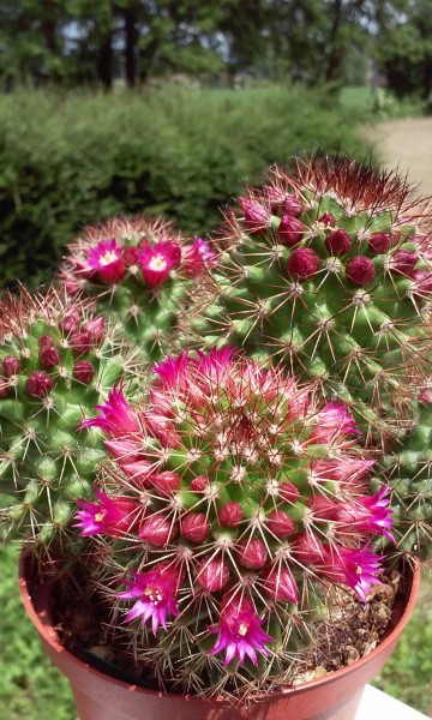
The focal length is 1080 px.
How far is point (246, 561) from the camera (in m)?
0.209
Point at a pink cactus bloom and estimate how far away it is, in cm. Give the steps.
Pixel: (153, 595)
Endpoints: (142, 623), (166, 565)
Apparent size = √((166 − 142)² + (623 − 565)²) = 63 px
True size ≈ 1.2 cm
Distance = focal length × true size / apparent size = 1080 × 1.2 / 63 = 20.6 cm
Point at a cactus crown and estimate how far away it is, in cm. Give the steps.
Pixel: (231, 519)
Endpoints: (223, 694), (235, 353)
Apparent size = √((235 − 223)² + (694 − 353)²) = 341 px
True size ≈ 6.8 cm
Distance = focal length × true size / apparent size = 1080 × 6.8 / 341 = 21.5 cm
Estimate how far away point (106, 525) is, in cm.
21.4
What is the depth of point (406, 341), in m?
0.246
